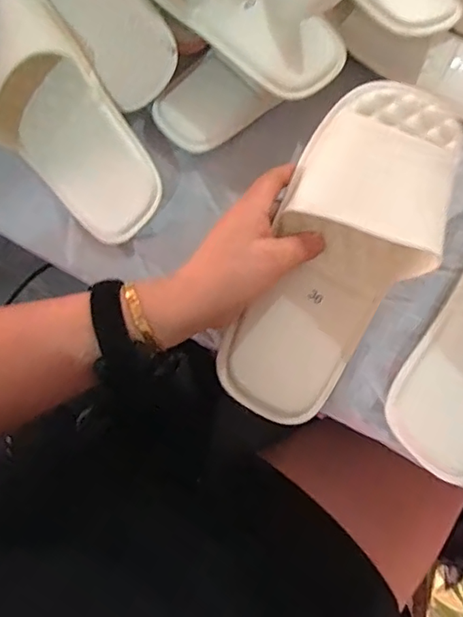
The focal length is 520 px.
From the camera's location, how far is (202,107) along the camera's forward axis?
454mm

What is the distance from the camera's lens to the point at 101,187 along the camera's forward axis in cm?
43.5

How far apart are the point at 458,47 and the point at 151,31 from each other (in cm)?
29.3

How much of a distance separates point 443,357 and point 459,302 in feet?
0.146

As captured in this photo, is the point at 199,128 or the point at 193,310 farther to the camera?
the point at 199,128

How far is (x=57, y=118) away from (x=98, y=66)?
0.059m

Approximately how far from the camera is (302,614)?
0.461 m

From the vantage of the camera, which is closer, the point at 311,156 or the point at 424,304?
the point at 311,156

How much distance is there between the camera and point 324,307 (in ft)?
1.283

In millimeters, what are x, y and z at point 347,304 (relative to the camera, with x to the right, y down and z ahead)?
(85, -6, 391)

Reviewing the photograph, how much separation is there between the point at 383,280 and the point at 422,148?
100 mm

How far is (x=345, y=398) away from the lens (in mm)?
442

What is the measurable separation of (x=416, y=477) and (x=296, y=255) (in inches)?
12.08

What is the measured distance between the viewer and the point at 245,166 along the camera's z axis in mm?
460

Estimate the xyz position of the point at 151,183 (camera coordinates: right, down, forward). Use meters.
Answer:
(-0.067, -0.105, 0.418)

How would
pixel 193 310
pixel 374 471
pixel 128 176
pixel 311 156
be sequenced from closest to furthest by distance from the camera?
1. pixel 193 310
2. pixel 311 156
3. pixel 128 176
4. pixel 374 471

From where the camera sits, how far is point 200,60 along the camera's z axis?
0.461 m

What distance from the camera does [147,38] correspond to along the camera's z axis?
39.2 cm

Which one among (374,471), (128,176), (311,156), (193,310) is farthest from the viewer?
(374,471)

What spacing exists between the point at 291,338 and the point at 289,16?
10.49 inches

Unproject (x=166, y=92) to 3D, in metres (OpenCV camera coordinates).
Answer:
(-0.060, -0.201, 0.453)

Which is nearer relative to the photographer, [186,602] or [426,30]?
[426,30]

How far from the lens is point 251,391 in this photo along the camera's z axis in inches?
15.45
